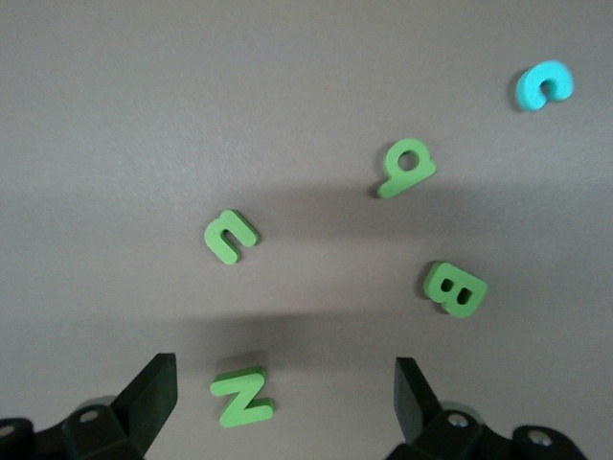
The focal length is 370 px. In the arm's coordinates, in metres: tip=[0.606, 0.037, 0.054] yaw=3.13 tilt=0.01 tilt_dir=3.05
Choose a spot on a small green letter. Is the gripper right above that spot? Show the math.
Small green letter: pixel (450, 287)
Where the gripper would land: (290, 332)
Gap right in the image ≈ 0.091 m
Gap up in the image ≈ 0.026 m
Image right, in the arm's axes = (cos(yaw), sin(yaw)) = (cos(3.13), sin(3.13)) = (-1.000, 0.012)
Image up, in the arm's axes = (-sin(yaw), cos(yaw)) = (-0.012, -1.000)
Move = gap right × image right + gap up × image up = 0.091 × (-1.000, 0.012) + 0.026 × (-0.012, -1.000) = (-0.091, -0.025) m
New position = tip + move = (0.606, 0.037) + (-0.091, -0.025) = (0.515, 0.012) m
Distance to move = √((-0.091)² + (-0.025)²) = 0.094 m
Lined up (within 0.02 m)? 0.094 ≥ 0.02, so no
